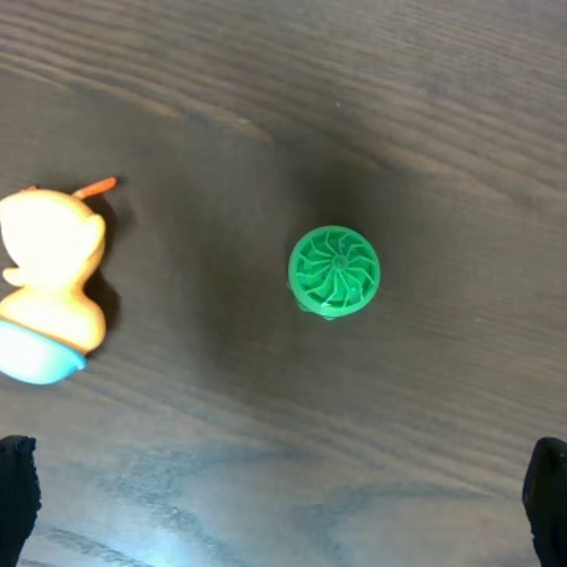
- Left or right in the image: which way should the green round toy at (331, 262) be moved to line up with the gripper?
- left
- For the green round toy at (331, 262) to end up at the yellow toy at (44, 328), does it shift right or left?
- left
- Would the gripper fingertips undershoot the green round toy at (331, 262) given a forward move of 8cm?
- yes
